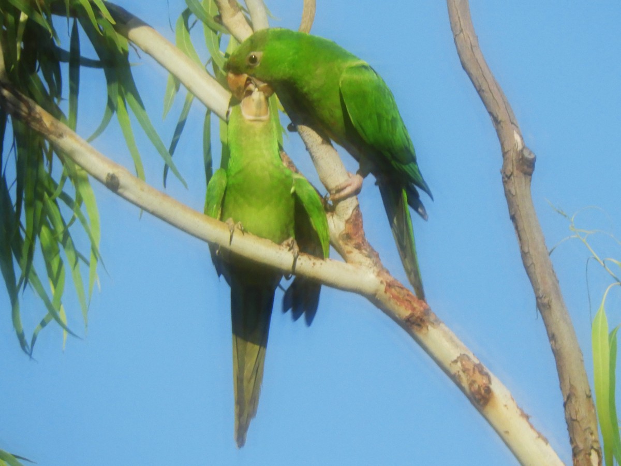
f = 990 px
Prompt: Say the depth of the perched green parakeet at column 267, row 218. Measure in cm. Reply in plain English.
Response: I'd say 46.3 centimeters.

